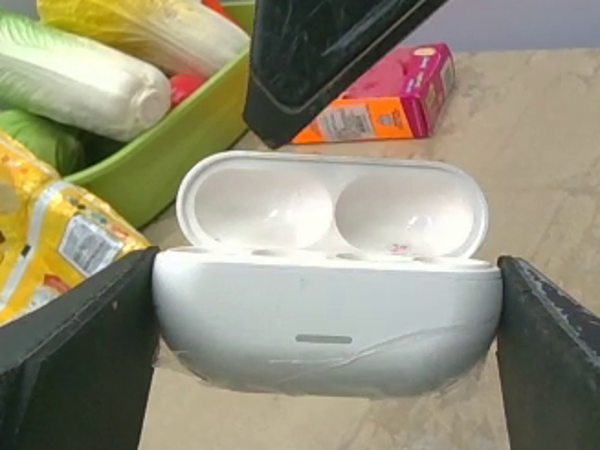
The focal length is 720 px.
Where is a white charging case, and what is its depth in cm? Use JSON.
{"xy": [329, 278], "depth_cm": 12.7}
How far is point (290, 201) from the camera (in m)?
0.154
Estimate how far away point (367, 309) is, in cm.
12.7
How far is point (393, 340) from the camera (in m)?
0.127
